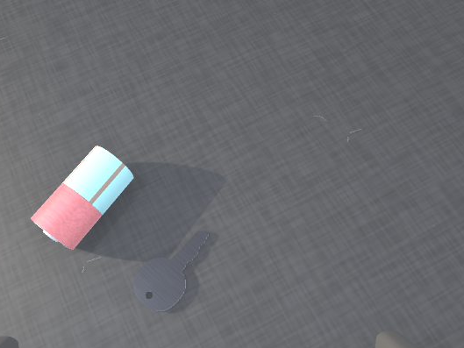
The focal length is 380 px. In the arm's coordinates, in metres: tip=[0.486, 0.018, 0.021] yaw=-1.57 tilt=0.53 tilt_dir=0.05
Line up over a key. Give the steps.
Key: pixel (167, 276)
Going straight down, the gripper lands at: (203, 344)
Offset right in the image ~ -0.017 m
Offset up in the image ~ 0.033 m
Image right, in the arm's axes = (cos(yaw), sin(yaw)) = (cos(-1.57), sin(-1.57)) = (0.001, -1.000)
Image up, in the arm's axes = (-sin(yaw), cos(yaw)) = (1.000, 0.001)
Move = offset right * image right + offset up * image up = -0.017 * (0.001, -1.000) + 0.033 * (1.000, 0.001) = (0.033, 0.017) m
Target = tip + move = (0.486, 0.018) + (0.033, 0.017) = (0.519, 0.035) m
Distance to move = sqrt(0.033**2 + 0.017**2) = 0.037 m
Lined up already (within 0.02 m)? 0.037 >= 0.02, so no
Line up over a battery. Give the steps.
Battery: pixel (82, 197)
Going straight down, the gripper lands at: (203, 344)
Offset right in the image ~ -0.057 m
Offset up in the image ~ 0.069 m
Image right, in the arm's axes = (cos(yaw), sin(yaw)) = (cos(-1.57), sin(-1.57)) = (0.001, -1.000)
Image up, in the arm's axes = (-sin(yaw), cos(yaw)) = (1.000, 0.001)
Move = offset right * image right + offset up * image up = -0.057 * (0.001, -1.000) + 0.069 * (1.000, 0.001) = (0.069, 0.057) m
Target = tip + move = (0.486, 0.018) + (0.069, 0.057) = (0.555, 0.075) m
Distance to move = sqrt(0.069**2 + 0.057**2) = 0.089 m
Lined up already (within 0.02 m)? 0.089 >= 0.02, so no
